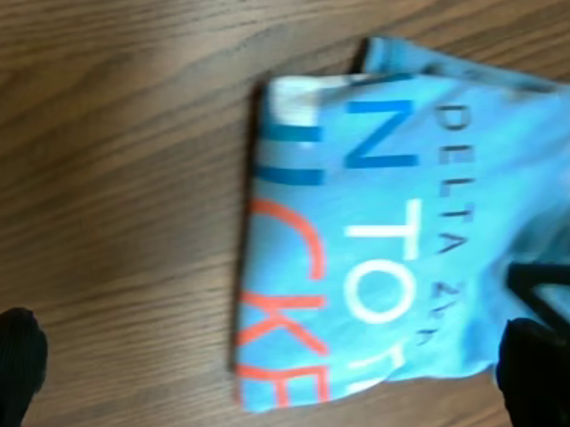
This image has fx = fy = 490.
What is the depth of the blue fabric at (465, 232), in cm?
30.7
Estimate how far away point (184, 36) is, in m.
0.24
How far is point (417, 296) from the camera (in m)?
0.29
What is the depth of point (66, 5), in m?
0.23
